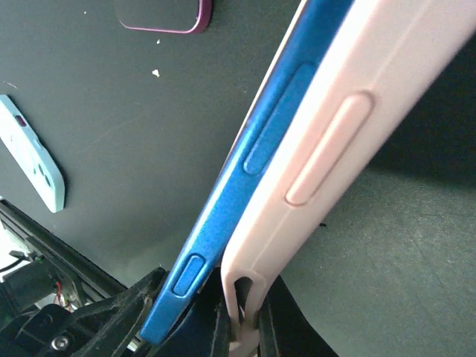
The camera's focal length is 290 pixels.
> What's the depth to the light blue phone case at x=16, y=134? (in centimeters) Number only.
34.9
